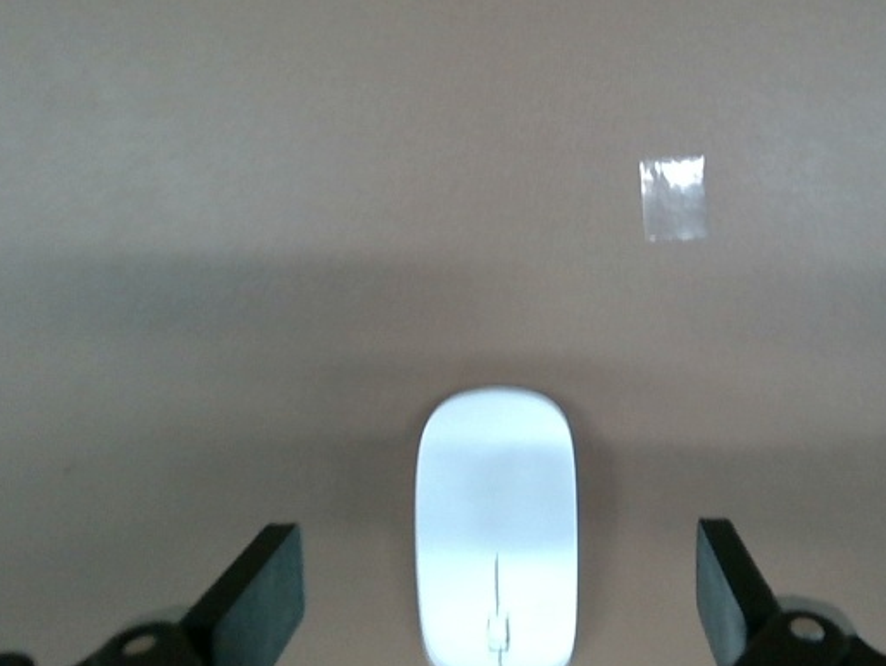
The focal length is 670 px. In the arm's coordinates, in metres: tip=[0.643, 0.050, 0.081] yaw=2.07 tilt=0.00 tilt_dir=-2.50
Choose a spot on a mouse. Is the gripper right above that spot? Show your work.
Mouse: at (495, 537)
Spot straight below the gripper: (517, 434)
Offset right in the image ≈ -0.008 m
Offset up in the image ≈ -0.037 m
Image right, in the arm's axes = (cos(yaw), sin(yaw)) = (cos(2.07), sin(2.07)) = (-0.479, 0.878)
Image up, in the arm's axes = (-sin(yaw), cos(yaw)) = (-0.878, -0.479)
Move = offset right * image right + offset up * image up = -0.008 * (-0.479, 0.878) + (-0.037) * (-0.878, -0.479) = (0.036, 0.011) m
Goal = tip + move = (0.643, 0.050) + (0.036, 0.011) = (0.679, 0.061) m
Distance to move = sqrt(0.036^2 + 0.011^2) = 0.038 m
Lined up (within 0.02 m)? 0.038 >= 0.02, so no
